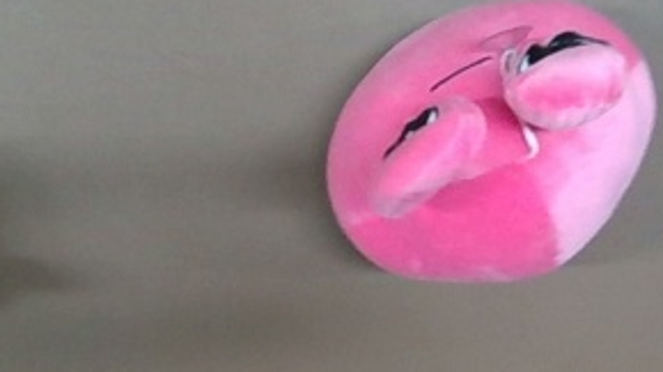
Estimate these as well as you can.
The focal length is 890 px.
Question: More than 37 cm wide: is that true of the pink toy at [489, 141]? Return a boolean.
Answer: False

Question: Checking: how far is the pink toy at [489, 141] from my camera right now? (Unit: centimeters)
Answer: Roughly 41.3 cm.

